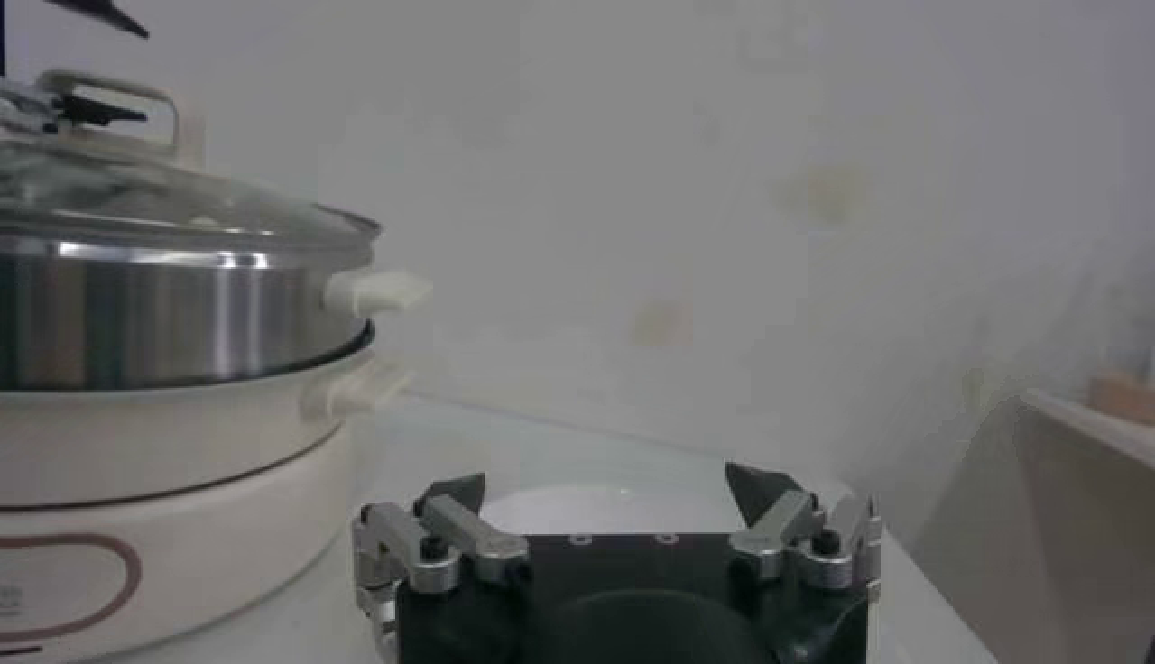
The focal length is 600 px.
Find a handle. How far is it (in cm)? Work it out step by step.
Pixel: (367, 291)
Edges: (325, 293), (426, 293)
Apparent size = 426 - 325 = 101 px
Actual size ≈ 5.7 cm
Distance = focal length × actual size / apparent size = 600 × 5.7 / 101 = 33.9 cm
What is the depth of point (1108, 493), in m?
0.697
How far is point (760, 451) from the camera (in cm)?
71.1
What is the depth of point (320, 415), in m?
0.342
